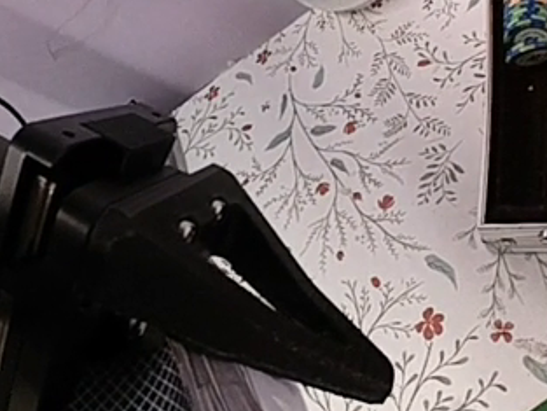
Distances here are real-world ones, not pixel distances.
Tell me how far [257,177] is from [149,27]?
236 millimetres

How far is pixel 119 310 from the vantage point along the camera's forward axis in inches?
4.83

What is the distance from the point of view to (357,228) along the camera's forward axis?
0.416 meters

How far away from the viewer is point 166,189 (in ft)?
0.469

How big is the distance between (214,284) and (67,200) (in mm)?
36

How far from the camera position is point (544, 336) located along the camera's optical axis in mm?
308

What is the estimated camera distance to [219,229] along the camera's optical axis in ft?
0.520

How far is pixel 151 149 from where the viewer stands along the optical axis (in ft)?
0.487

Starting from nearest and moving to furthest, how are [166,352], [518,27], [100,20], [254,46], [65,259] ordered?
[65,259] < [166,352] < [518,27] < [100,20] < [254,46]

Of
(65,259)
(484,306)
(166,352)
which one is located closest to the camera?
(65,259)

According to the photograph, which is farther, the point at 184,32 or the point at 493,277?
the point at 184,32

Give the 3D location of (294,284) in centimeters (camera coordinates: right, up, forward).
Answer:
(0.6, -2.1, 15.7)

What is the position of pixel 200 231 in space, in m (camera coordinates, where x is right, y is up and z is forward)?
(-0.018, -0.006, 0.147)

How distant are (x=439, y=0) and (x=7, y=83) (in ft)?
1.496

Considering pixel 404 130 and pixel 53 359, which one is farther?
pixel 404 130

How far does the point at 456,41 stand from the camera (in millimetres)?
453

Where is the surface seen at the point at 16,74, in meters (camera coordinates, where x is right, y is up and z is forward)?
(-0.280, 0.149, 0.605)

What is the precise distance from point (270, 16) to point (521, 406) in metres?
0.487

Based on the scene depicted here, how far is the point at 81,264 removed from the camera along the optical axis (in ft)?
0.397

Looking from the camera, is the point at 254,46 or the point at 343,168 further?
the point at 254,46

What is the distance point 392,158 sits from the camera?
16.96 inches

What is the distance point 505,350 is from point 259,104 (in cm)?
32.0

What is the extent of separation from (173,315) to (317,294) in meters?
0.047
